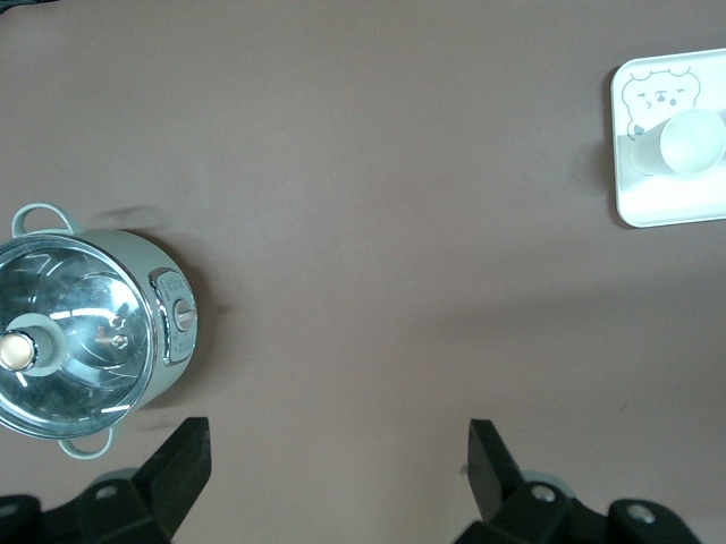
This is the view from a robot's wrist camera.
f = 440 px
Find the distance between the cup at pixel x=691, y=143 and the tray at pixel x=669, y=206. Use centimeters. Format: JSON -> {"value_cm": 9.1}
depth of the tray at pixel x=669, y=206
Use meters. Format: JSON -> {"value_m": 0.596}
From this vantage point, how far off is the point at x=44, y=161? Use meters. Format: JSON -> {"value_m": 0.616}
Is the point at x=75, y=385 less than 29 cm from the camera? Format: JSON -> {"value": false}
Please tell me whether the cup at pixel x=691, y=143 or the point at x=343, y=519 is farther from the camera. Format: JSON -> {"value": "point at x=343, y=519"}
